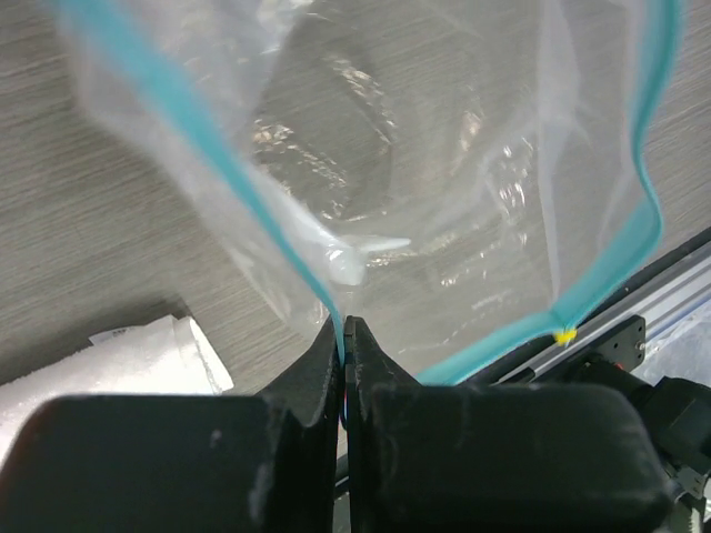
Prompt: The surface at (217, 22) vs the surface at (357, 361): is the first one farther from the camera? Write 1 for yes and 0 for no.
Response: 1

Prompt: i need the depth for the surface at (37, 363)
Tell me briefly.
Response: Somewhere near 9.7 inches.

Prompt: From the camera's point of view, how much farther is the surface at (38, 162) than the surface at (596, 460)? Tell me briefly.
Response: Just about 7.4 inches.

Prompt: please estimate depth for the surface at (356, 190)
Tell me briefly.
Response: It's 11.8 inches away.

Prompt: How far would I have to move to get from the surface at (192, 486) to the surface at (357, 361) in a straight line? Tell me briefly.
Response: Close to 2.9 inches.

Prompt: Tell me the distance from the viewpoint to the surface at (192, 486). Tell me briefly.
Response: It's roughly 1.2 inches from the lens.

